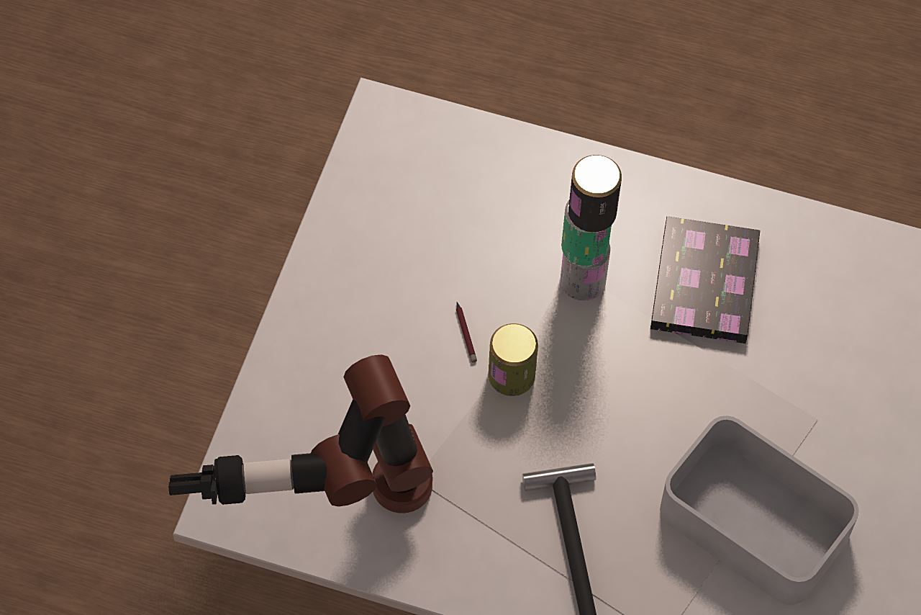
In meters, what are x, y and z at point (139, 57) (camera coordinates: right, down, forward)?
(-0.709, -0.552, 4.975)

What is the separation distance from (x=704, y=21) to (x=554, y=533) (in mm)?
1949

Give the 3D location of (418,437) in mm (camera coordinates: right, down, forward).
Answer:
(-63, 195, 3371)

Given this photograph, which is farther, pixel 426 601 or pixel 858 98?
pixel 858 98

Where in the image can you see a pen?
(465, 333)

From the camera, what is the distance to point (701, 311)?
357.0cm

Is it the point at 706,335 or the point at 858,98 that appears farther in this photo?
the point at 858,98

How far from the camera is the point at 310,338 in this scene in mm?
3571

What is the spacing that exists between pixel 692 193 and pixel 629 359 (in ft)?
1.091

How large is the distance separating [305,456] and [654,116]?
2004mm

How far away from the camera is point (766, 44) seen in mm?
5016

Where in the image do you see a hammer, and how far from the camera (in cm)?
(568, 523), 339.2 cm

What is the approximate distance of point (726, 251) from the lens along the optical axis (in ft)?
11.892

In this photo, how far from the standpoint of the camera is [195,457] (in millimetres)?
4503

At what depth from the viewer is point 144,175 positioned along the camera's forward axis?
482.6cm

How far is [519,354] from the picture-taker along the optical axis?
343.5cm

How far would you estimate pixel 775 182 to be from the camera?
483.9 centimetres

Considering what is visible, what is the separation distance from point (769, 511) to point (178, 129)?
194.2 cm
